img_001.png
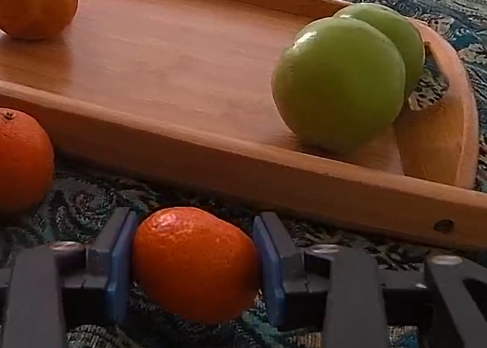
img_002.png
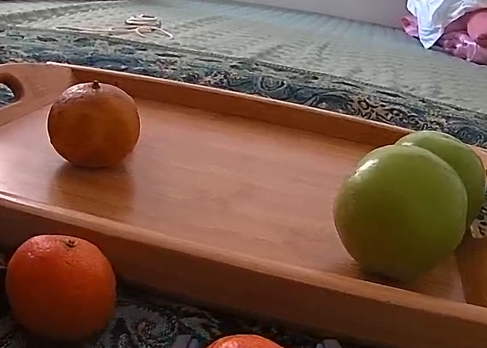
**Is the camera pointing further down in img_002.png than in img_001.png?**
no

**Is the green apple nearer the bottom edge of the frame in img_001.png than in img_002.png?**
no

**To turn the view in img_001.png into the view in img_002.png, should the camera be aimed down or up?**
up

